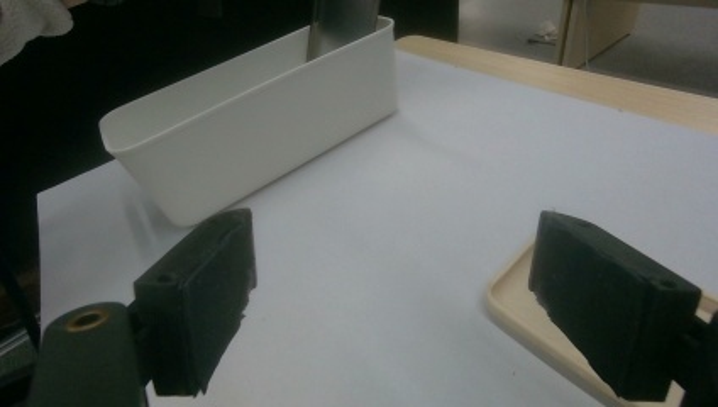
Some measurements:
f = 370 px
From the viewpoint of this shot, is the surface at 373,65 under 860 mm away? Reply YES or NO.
YES.
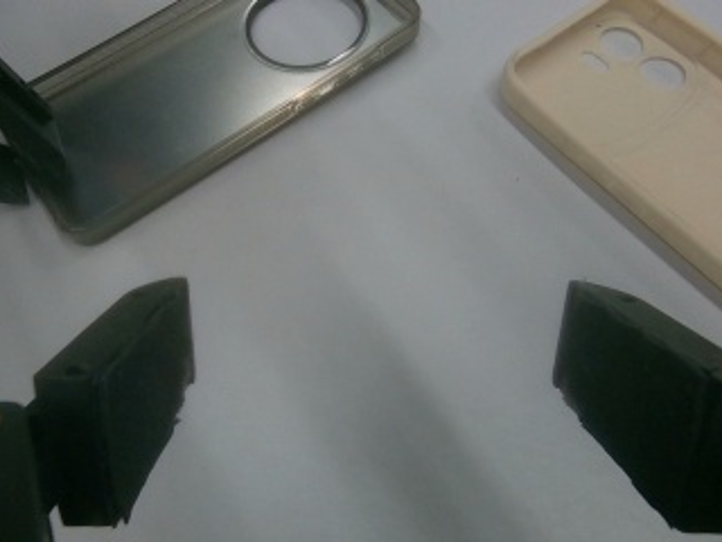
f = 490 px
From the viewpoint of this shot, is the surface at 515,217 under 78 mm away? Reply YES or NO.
NO.
